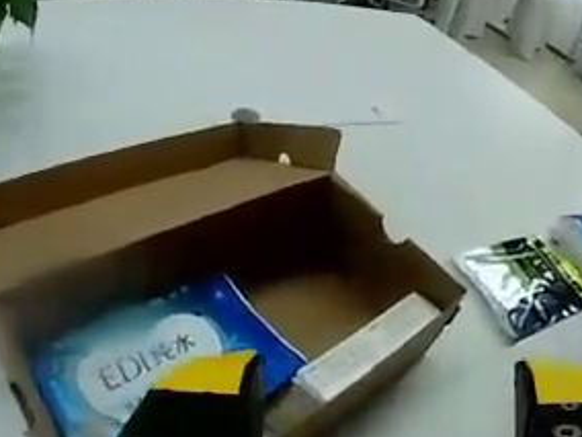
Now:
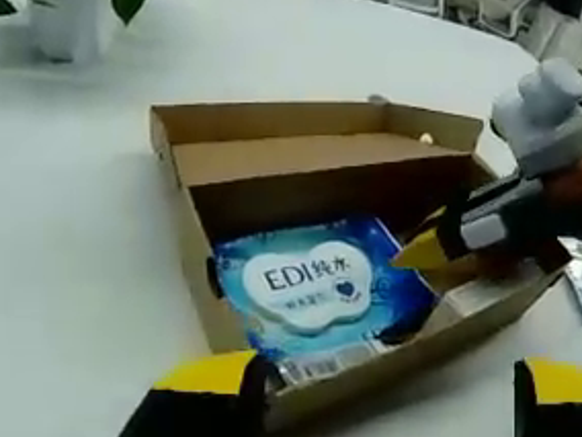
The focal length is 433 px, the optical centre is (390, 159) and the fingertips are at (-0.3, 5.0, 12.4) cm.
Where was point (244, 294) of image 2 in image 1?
[81, 399]
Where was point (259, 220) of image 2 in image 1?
[93, 305]
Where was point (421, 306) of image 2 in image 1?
[287, 378]
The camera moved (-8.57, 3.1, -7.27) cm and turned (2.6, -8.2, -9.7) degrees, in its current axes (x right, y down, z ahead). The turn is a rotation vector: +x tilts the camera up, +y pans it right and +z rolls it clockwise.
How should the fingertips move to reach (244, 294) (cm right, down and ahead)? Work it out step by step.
In image 1: (81, 399)
Lens distortion: too large to triangulate
Estimated depth ~ 28.3 cm
Right of the camera ~ -10.3 cm
Down from the camera ~ 9.5 cm
Offset = (right, down, depth) - fingertips = (-10.3, 9.5, 28.3) - (-0.3, 5.0, 12.4) = (-10.0, 4.5, 15.9) cm
Between the fingers? no
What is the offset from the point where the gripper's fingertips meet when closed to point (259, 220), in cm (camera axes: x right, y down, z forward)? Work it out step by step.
In image 1: (93, 305)
Lens distortion: too large to triangulate
Estimated depth ~ 32.5 cm
Right of the camera ~ -10.3 cm
Down from the camera ~ 4.8 cm
Offset = (right, down, depth) - fingertips = (-10.3, 4.8, 32.5) - (-0.3, 5.0, 12.4) = (-10.0, -0.2, 20.1) cm
Between the fingers? no
